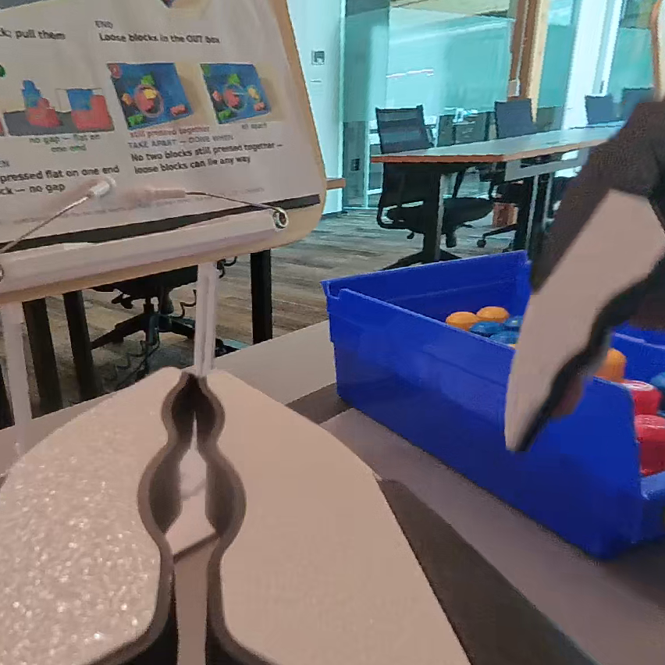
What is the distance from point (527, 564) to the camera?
1.144ft

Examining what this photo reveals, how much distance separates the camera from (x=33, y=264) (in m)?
0.29

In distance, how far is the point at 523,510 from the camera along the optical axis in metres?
0.40

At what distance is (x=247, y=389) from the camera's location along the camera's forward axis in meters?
0.12

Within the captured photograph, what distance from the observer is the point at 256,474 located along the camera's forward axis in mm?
94

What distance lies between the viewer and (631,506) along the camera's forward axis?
328 millimetres

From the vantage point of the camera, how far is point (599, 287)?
240mm

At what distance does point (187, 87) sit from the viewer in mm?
395
